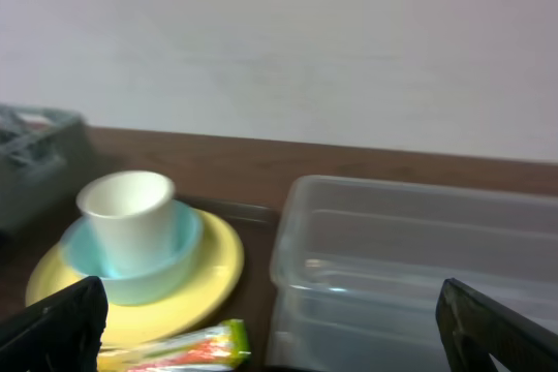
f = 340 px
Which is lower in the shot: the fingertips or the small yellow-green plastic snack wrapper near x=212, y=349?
the small yellow-green plastic snack wrapper near x=212, y=349
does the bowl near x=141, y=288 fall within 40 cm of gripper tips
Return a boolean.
true
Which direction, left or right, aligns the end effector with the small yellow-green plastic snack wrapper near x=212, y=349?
left
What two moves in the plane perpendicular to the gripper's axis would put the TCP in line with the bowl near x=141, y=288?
left by 10.6 cm / down by 12.3 cm
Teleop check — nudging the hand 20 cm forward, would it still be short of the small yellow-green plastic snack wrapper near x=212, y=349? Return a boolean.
false
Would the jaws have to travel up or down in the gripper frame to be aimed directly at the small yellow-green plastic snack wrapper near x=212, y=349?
down
